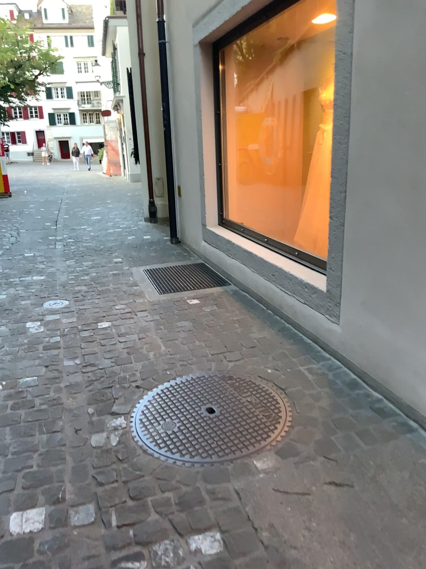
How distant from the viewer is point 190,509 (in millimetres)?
1594

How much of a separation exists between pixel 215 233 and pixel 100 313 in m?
1.49

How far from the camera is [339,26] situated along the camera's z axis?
7.20 ft

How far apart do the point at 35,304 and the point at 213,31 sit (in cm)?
276

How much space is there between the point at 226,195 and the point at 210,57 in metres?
1.28

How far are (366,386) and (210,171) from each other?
2954 millimetres

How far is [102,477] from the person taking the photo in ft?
5.82

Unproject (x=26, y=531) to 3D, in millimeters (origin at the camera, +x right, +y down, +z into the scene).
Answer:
(-604, 822, 1534)

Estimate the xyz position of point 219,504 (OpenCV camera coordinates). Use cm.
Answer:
(3, 77, 161)

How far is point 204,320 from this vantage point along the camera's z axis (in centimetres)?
328

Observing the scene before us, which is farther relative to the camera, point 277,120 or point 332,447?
point 277,120

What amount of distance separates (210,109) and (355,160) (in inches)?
104

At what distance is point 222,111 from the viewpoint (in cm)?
448

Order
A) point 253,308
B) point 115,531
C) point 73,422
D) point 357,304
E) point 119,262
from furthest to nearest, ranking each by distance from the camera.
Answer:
point 119,262, point 253,308, point 357,304, point 73,422, point 115,531

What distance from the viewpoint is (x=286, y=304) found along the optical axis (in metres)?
3.11

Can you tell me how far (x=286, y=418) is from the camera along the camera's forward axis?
2.08m

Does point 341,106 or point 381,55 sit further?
point 341,106

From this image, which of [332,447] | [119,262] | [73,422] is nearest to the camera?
[332,447]

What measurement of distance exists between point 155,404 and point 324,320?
105 centimetres

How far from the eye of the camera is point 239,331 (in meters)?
3.06

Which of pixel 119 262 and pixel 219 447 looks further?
pixel 119 262

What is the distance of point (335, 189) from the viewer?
7.73ft

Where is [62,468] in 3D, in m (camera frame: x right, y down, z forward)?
(-0.58, 0.74, 1.83)
